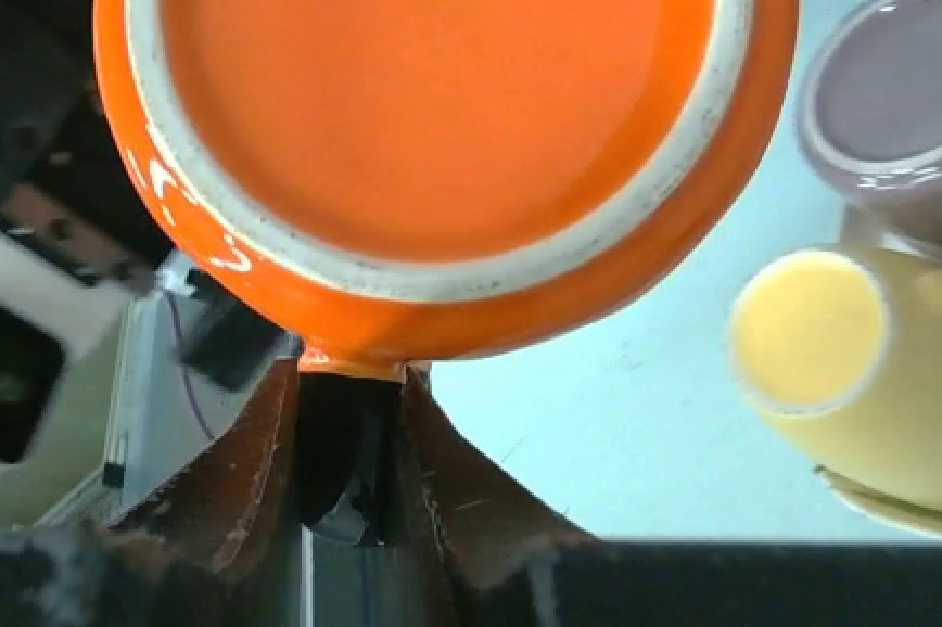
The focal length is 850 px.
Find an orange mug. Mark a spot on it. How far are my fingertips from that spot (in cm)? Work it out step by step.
Where the fingertips would meet: at (348, 372), depth ≈ 14.9 cm
Orange mug: at (448, 11), depth ≈ 9.9 cm
Forward = object depth − fingertip depth = 9.9 − 14.9 = -5.0 cm
Right of the fingertips ≈ 1.2 cm
Down from the fingertips ≈ -4.8 cm
Distance = √(forward² + right² + down²) = √((-5.0)² + 1.2² + (-4.8)²) = 7.0 cm
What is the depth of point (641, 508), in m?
0.41
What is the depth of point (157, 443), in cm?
100.7
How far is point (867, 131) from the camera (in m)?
0.28
